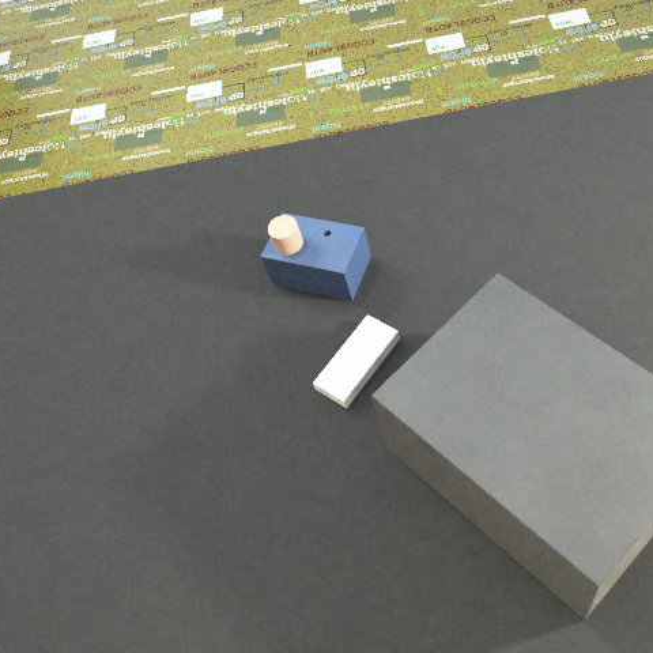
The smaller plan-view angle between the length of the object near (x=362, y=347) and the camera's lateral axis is 52 deg.
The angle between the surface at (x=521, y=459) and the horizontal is 0 deg.
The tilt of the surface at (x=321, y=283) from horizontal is 90 deg.
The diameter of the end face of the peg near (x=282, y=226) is 2.3 centimeters.
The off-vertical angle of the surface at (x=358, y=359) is 90 deg.
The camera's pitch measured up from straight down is 34 deg.
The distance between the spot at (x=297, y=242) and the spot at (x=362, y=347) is 9.9 centimeters.
